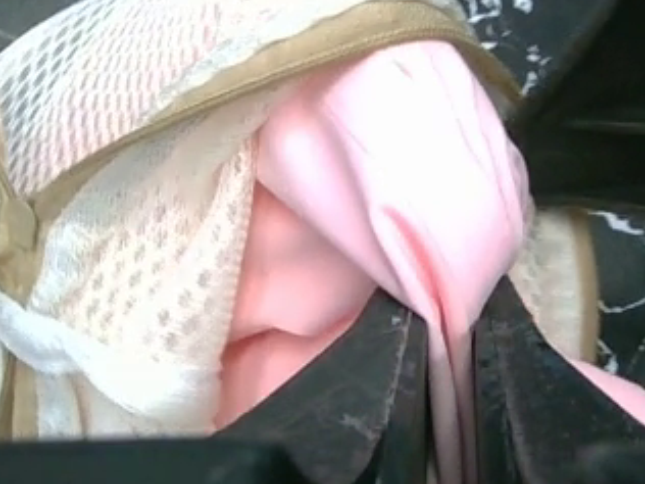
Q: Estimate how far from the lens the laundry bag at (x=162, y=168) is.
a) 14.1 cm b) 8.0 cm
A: a)
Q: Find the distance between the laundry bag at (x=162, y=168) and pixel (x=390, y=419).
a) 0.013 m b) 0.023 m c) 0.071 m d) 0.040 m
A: c)
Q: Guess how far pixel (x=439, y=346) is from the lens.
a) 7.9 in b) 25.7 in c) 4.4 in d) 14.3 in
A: c)
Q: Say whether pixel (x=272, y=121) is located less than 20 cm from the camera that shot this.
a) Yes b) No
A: a)
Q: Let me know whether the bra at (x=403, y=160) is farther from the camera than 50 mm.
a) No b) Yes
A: b)
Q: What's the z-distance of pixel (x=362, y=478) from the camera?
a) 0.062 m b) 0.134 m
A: a)
